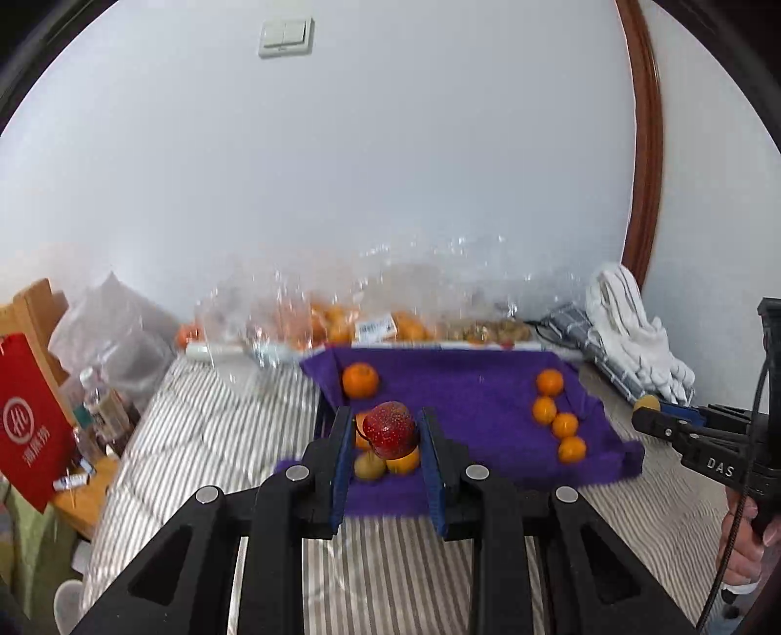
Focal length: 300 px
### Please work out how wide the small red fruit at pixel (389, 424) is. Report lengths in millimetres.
20 mm

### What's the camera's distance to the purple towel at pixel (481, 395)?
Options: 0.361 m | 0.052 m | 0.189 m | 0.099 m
0.361 m

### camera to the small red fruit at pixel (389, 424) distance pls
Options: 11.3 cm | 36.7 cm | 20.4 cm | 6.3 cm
11.3 cm

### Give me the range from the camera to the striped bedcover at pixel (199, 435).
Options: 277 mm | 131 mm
277 mm

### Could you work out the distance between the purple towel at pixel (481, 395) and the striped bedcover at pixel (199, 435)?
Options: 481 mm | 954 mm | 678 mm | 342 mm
342 mm

